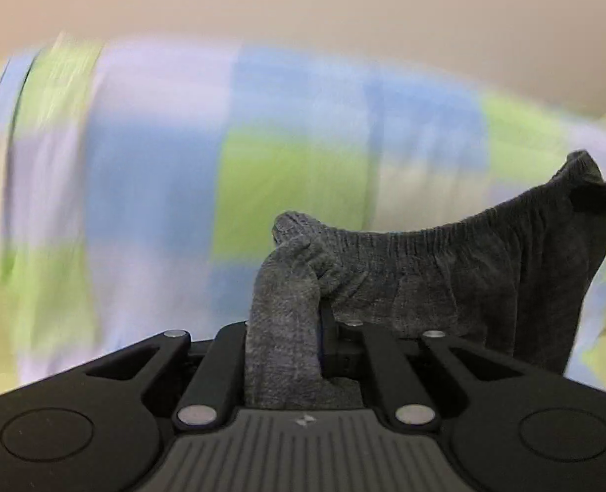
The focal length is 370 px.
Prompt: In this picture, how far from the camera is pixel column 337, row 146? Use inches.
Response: 16.2

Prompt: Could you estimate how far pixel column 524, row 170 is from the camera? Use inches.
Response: 18.1

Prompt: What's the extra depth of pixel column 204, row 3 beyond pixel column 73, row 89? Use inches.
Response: 7.0

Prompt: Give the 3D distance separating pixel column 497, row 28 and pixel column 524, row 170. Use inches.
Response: 14.7

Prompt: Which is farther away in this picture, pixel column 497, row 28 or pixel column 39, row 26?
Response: pixel column 497, row 28

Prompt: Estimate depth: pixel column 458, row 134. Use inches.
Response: 17.4

